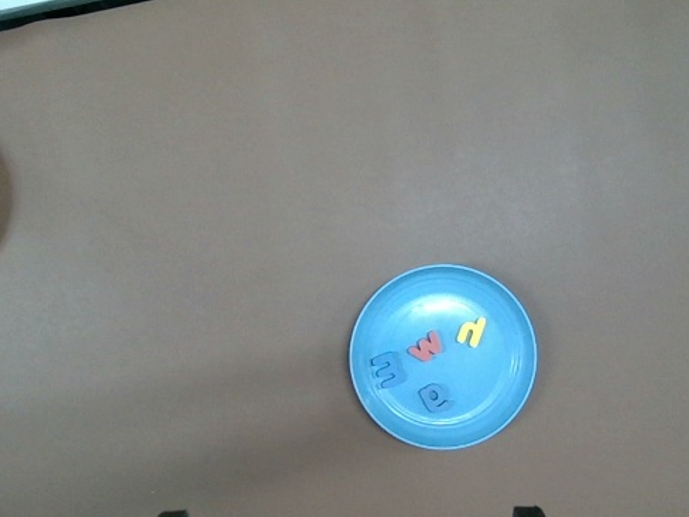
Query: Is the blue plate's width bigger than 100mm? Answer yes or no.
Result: yes
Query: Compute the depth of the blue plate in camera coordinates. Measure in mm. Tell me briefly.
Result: The range from the camera to the blue plate is 594mm.
